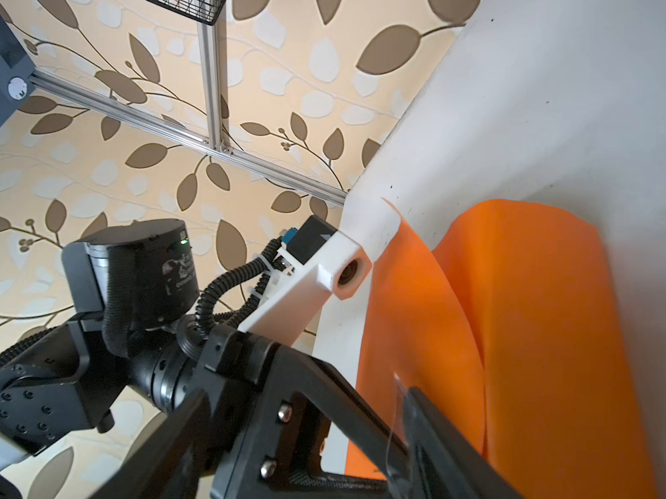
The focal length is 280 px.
Is the paper near (545, 323) beyond where the jaws end up after a 45 mm advance along their pointing direction?
No
Shift needed to aim at the paper near (545, 323), excluding any forward motion? In mm, please. A rough figure will do.
right 104 and up 4
